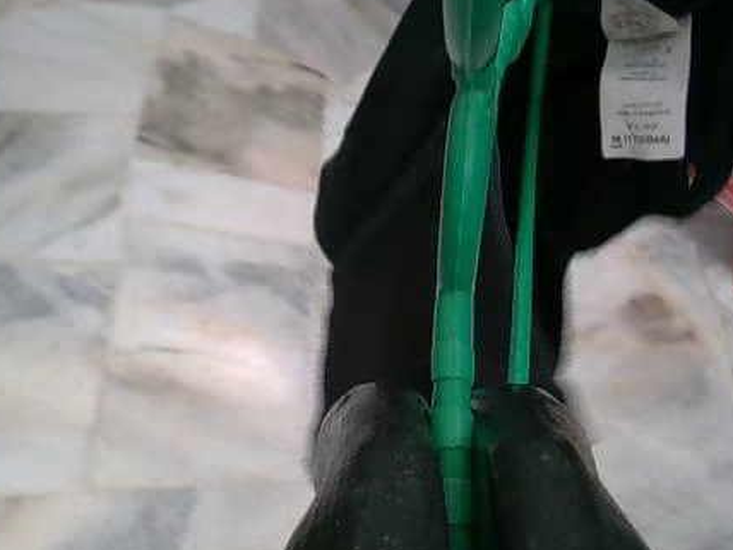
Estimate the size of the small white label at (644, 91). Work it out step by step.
Actual size ≈ 4.6 cm
Edge pixels: (643, 160), (647, 2)
Size in the image = √((647 − 643)² + (160 − 2)²) = 158 px
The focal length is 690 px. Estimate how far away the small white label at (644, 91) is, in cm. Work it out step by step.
Depth = focal length × actual size / size in the image = 690 × 4.6 / 158 = 20.1 cm
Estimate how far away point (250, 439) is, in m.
0.939
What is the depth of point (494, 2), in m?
0.101
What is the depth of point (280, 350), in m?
1.010
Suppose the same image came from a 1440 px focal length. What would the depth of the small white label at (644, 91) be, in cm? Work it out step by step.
Depth = focal length × actual size / size in the image = 1440 × 4.6 / 158 = 41.9 cm
